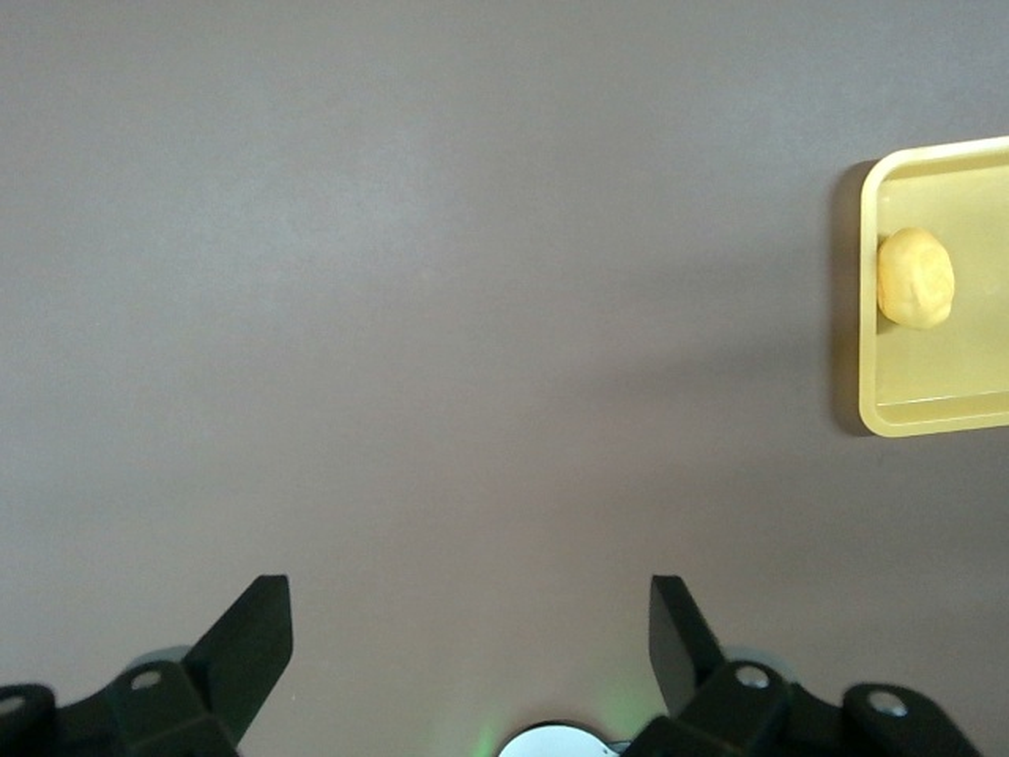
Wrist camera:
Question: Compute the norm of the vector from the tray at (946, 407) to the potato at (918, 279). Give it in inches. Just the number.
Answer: 5.6

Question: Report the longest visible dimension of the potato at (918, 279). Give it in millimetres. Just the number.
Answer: 89

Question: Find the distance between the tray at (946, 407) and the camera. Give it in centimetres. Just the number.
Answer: 58.4

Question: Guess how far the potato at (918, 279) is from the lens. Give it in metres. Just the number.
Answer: 0.529

